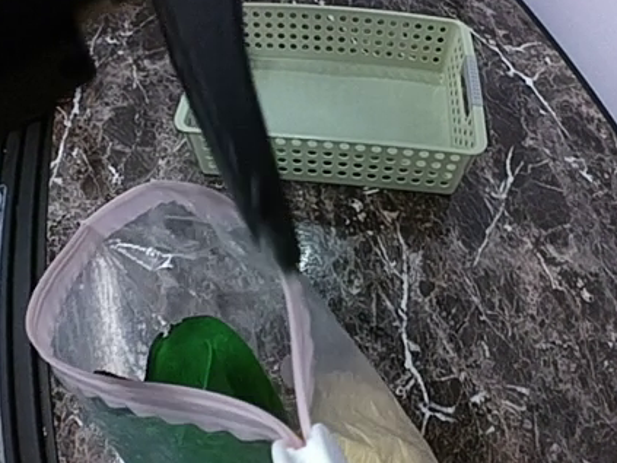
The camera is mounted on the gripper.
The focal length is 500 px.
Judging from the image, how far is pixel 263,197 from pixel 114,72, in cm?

63 cm

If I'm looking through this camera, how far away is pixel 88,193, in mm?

516 mm

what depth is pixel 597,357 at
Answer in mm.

419 mm

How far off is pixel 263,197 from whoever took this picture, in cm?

7 cm

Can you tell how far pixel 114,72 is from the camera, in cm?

61 cm

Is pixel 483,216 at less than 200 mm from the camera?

no

